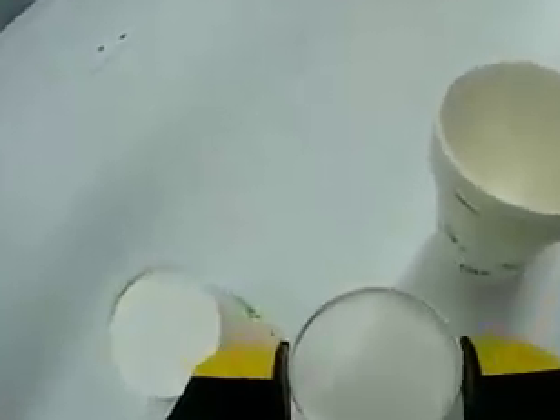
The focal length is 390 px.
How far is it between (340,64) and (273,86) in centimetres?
6.0

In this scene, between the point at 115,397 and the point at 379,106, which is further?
the point at 379,106

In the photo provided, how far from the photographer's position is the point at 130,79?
0.375 m

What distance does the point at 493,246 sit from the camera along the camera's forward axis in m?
0.131

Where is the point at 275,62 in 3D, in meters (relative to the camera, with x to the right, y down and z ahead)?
(-0.007, -0.129, 0.324)

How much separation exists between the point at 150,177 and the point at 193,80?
10.8 cm

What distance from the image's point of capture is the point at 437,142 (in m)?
0.123

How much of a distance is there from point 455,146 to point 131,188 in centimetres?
24.2

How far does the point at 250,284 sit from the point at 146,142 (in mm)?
162

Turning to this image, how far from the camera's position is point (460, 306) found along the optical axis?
0.186m

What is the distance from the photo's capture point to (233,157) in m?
0.278

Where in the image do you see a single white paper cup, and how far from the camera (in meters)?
[373,384], 0.105 meters

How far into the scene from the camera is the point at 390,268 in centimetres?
20.7

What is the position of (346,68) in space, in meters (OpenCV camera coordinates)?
(0.052, -0.117, 0.299)

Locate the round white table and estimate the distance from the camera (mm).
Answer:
(235, 53), 348 mm

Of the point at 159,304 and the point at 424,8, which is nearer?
the point at 159,304

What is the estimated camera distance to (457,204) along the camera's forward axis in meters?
0.126

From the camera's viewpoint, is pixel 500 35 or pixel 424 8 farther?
pixel 424 8

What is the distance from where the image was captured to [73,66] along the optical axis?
1.436 ft
